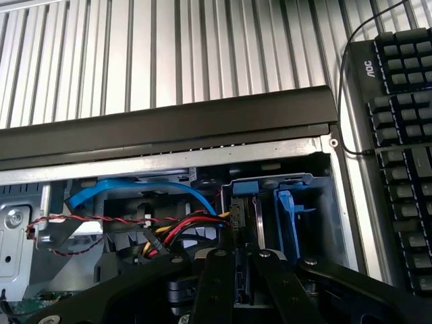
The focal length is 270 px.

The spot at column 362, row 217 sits 11.8 in from the camera.
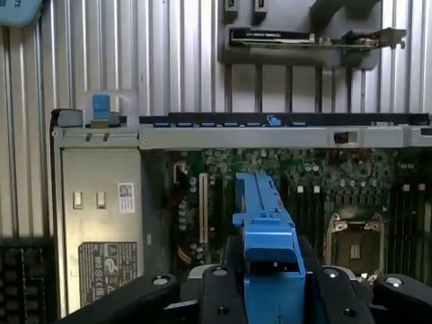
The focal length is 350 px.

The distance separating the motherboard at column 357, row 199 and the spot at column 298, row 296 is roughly 14.5 in.
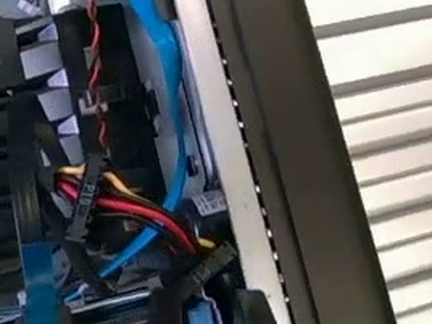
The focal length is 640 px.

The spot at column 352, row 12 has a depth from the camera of 16.7 in.
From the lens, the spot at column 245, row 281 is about 7.8 in away.
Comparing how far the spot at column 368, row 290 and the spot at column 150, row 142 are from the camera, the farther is the spot at column 150, row 142.
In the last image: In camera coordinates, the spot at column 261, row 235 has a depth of 7.9 in.
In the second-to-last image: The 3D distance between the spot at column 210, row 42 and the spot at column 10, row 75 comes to 10.2 in.
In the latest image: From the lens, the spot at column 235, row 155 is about 8.0 in away.
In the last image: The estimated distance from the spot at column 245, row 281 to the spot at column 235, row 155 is 1.5 in.
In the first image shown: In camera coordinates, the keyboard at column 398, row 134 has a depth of 11.4 in.
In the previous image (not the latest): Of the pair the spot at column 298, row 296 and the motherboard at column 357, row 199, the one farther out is the motherboard at column 357, row 199.
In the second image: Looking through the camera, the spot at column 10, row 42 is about 18.0 in away.
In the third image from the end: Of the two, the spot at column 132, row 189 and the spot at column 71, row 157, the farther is the spot at column 132, row 189.
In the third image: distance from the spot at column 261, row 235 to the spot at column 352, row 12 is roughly 10.5 in
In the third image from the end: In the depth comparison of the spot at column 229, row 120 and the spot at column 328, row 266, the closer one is the spot at column 328, row 266.
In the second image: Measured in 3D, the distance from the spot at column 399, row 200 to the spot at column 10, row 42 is 21.3 in.
